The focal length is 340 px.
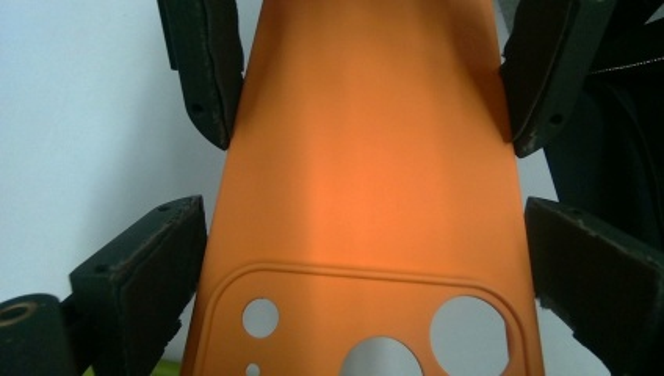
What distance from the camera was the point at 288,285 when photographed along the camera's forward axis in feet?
0.230

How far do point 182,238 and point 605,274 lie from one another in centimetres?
8.5

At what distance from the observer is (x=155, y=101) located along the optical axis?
0.202 meters

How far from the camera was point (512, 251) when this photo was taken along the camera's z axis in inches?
2.90

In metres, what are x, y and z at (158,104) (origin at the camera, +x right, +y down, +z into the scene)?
(-0.103, -0.050, 0.202)

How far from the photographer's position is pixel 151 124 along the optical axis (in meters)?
0.196

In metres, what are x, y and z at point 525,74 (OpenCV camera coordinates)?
(0.047, -0.027, 0.081)

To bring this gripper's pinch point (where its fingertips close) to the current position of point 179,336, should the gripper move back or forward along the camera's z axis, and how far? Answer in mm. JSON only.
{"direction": "forward", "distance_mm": 41}

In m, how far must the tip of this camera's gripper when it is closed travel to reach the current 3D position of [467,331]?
0.097

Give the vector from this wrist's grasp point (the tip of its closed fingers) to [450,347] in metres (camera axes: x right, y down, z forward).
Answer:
(0.047, 0.068, 0.047)

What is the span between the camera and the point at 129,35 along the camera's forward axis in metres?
0.219

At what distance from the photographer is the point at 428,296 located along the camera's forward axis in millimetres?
70

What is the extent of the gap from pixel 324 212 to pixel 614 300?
0.188ft

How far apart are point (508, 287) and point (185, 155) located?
173mm

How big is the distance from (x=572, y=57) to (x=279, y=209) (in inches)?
2.76

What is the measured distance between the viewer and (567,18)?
0.067 meters

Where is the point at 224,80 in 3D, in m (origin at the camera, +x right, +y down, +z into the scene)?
(-0.026, -0.026, 0.081)

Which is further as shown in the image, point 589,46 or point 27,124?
point 27,124

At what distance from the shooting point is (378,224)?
0.245ft

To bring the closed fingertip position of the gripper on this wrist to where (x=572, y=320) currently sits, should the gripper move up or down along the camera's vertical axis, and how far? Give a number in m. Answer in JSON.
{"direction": "down", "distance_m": 0.021}

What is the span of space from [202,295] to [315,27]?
7.2cm

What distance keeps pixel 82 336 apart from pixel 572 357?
0.198m

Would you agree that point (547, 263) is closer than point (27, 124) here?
Yes

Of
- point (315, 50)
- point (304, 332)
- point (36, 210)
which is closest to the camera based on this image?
point (304, 332)

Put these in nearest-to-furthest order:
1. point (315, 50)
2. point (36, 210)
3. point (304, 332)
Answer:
1. point (304, 332)
2. point (315, 50)
3. point (36, 210)

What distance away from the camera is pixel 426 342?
0.221 feet

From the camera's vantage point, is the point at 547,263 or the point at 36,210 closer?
the point at 547,263
